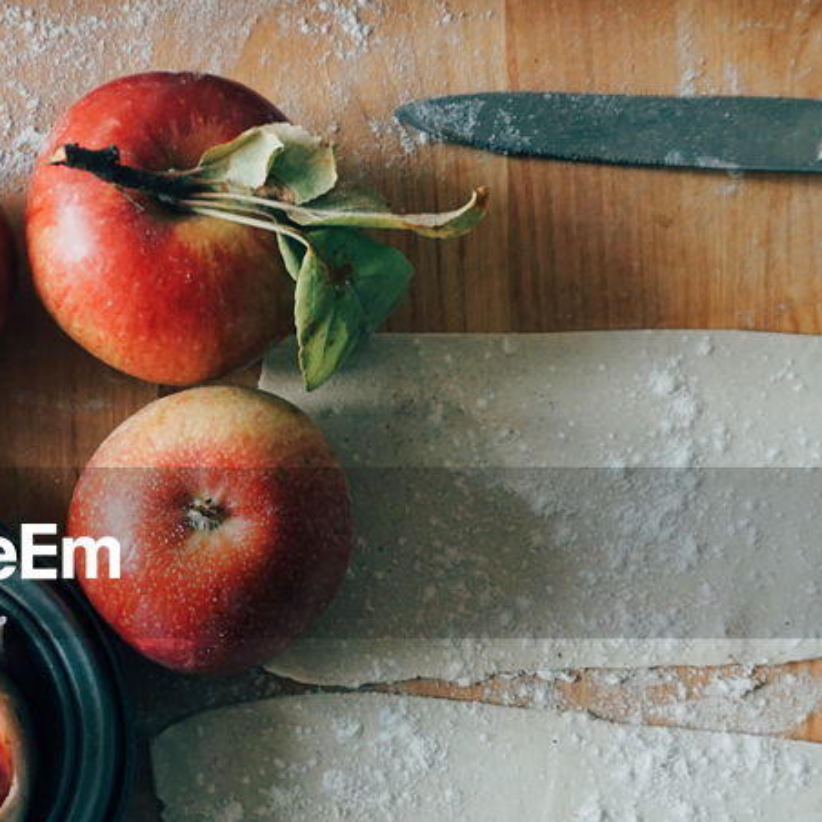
Measure the width of the red apple near [151, 246] from the image. I need it in cm. -> 6.2
How far away from the viewer does the red apple near [151, 246] sit, in cm? -> 36.2
